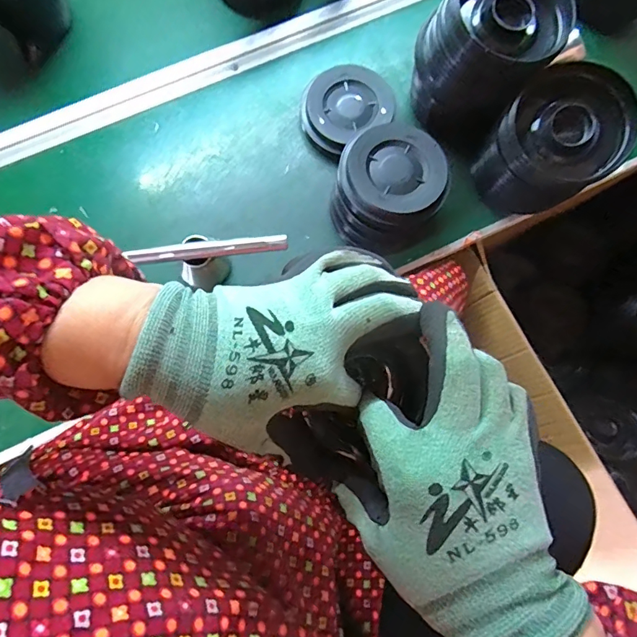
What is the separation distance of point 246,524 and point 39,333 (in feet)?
0.64

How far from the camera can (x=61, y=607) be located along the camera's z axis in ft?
0.64

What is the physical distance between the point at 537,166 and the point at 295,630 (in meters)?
0.49

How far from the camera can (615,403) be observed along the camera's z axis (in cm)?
75.0

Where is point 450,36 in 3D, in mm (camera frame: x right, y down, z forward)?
(138, -296, 472)

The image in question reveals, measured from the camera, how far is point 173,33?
61.7cm

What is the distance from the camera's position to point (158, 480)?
1.167ft

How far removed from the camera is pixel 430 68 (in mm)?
519

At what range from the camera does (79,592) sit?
205 millimetres

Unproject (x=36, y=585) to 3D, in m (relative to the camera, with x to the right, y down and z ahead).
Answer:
(-0.124, 0.117, 0.198)

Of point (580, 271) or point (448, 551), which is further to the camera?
point (580, 271)

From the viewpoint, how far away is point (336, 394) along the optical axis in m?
0.23

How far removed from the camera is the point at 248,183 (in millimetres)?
575

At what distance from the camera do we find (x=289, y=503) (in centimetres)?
36.5

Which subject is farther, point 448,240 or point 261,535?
point 448,240

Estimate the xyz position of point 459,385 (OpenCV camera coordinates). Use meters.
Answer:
(0.068, 0.032, 0.216)

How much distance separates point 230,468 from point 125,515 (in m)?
0.12

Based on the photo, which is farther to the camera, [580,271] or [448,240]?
[580,271]

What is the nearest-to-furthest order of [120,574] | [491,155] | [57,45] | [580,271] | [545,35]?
1. [120,574]
2. [545,35]
3. [491,155]
4. [57,45]
5. [580,271]

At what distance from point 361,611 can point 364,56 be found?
64.6 cm

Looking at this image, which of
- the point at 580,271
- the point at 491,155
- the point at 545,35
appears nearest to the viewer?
the point at 545,35

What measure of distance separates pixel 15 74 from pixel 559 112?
2.183 feet

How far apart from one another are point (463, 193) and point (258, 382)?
1.537 feet
